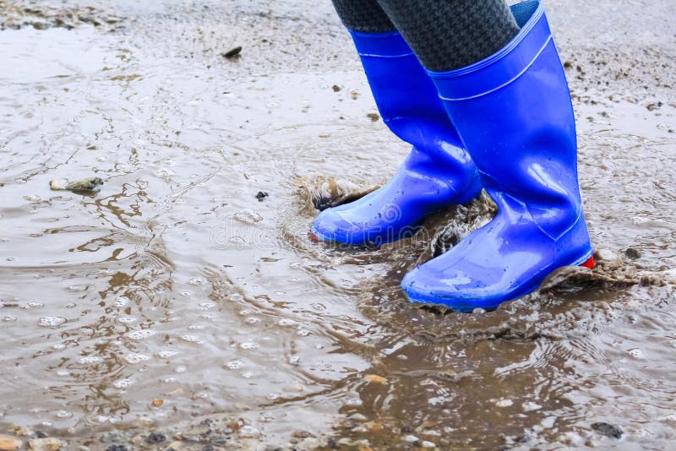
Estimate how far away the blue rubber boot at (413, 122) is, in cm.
275.2
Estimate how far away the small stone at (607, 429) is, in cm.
232.2
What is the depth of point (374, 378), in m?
2.418
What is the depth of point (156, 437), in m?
2.320
